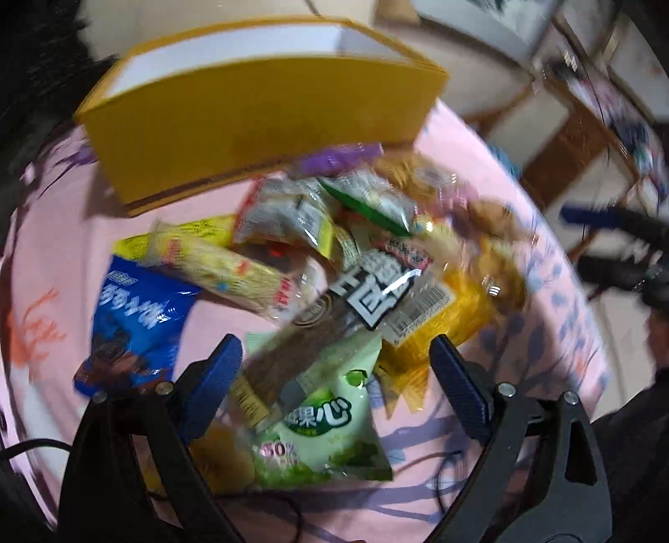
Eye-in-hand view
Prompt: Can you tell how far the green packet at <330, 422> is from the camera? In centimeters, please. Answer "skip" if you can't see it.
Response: 12.4 centimetres

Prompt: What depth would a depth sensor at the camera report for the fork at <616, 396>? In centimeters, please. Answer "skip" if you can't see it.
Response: skip

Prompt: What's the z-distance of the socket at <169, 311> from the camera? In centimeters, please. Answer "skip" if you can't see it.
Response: skip

